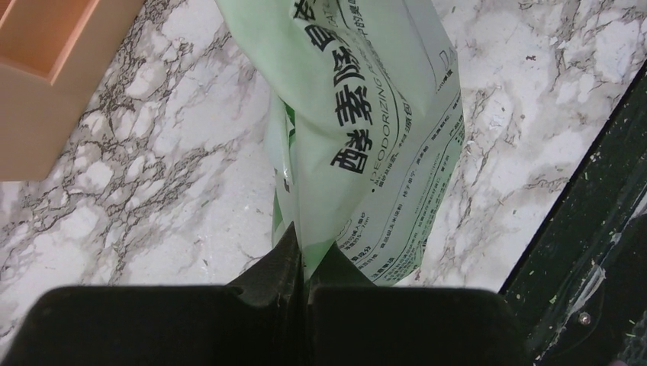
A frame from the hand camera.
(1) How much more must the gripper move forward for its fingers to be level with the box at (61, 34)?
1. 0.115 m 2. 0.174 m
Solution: 2
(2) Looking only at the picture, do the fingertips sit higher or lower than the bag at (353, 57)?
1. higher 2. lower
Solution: 2
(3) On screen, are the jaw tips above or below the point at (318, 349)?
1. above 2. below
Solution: 1
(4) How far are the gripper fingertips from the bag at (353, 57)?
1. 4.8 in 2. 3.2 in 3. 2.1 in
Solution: 2
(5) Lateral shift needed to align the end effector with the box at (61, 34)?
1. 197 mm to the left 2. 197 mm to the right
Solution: 1
